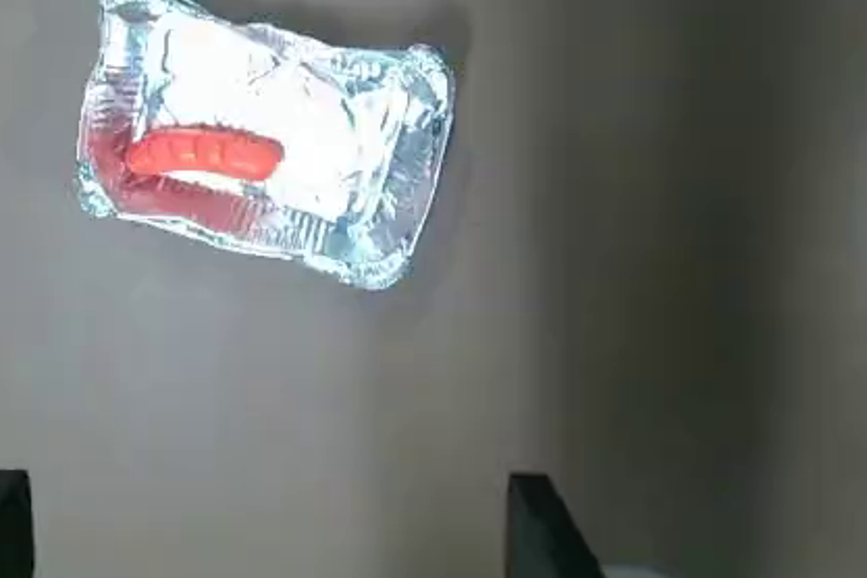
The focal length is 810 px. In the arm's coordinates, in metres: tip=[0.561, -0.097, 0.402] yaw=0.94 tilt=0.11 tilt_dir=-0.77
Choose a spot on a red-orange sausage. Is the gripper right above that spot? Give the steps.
Red-orange sausage: at (200, 152)
Spot straight below the gripper: (324, 160)
Offset right in the image ≈ -0.081 m
Offset up in the image ≈ 0.005 m
Image right, in the arm's axes = (cos(yaw), sin(yaw)) = (cos(0.94), sin(0.94)) = (0.590, 0.808)
Image up, in the arm's axes = (-sin(yaw), cos(yaw)) = (-0.808, 0.590)
Move = offset right * image right + offset up * image up = -0.081 * (0.590, 0.808) + 0.005 * (-0.808, 0.590) = (-0.052, -0.062) m
Goal = tip + move = (0.561, -0.097) + (-0.052, -0.062) = (0.509, -0.159) m
Length of the move = sqrt((-0.052)^2 + (-0.062)^2) = 0.081 m
Lined up (within 0.02 m)? 0.081 >= 0.02, so no
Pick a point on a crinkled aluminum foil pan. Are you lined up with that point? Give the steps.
Crinkled aluminum foil pan: at (335, 202)
Spot straight below the gripper: (324, 160)
Offset right in the image ≈ 0.008 m
Offset up in the image ≈ -0.028 m
Image right, in the arm's axes = (cos(yaw), sin(yaw)) = (cos(0.94), sin(0.94)) = (0.590, 0.808)
Image up, in the arm's axes = (-sin(yaw), cos(yaw)) = (-0.808, 0.590)
Move = offset right * image right + offset up * image up = 0.008 * (0.590, 0.808) + (-0.028) * (-0.808, 0.590) = (0.027, -0.010) m
Goal = tip + move = (0.561, -0.097) + (0.027, -0.010) = (0.588, -0.107) m
Length of the move = sqrt(0.027^2 + (-0.010)^2) = 0.029 m
Lined up (within 0.02 m)? 0.029 >= 0.02, so no
